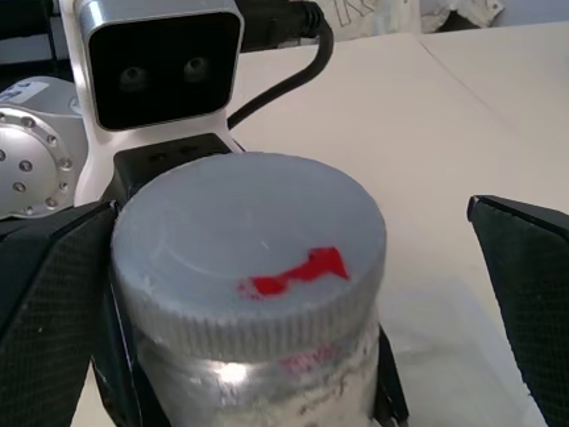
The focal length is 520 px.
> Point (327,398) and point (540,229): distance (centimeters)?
4.3 centimeters
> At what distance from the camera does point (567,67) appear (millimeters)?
592 millimeters
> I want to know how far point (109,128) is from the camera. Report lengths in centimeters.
14.8 centimeters
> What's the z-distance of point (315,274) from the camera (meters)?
0.078 meters
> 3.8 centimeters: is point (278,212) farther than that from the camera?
yes
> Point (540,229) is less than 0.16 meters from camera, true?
yes
